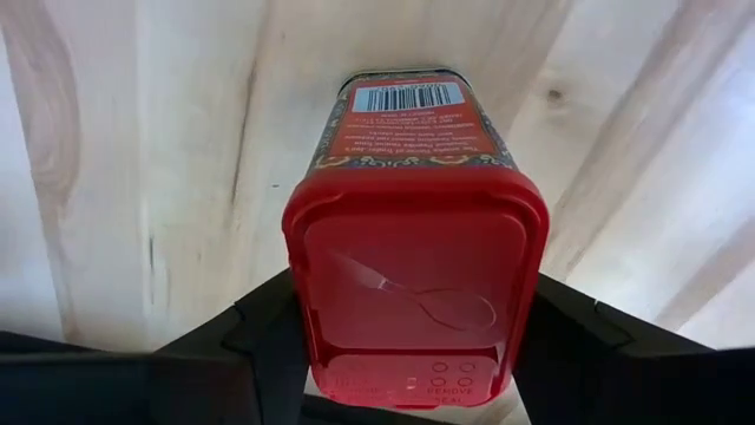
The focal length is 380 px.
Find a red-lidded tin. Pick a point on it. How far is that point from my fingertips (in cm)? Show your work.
Where the fingertips would meet: at (413, 274), depth ≈ 10.9 cm
Red-lidded tin: at (412, 255), depth ≈ 6.9 cm
Ahead = object depth - fingertip depth = 6.9 - 10.9 = -4.0 cm
Right of the fingertips ≈ -0.4 cm
Down from the fingertips ≈ -1.0 cm
Distance = √(ahead² + right² + down²) = √((-4.0)² + (-0.4)² + (-1.0)²) = 4.1 cm
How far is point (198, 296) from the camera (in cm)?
19.2
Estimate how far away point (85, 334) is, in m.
0.211
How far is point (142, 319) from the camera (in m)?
0.202
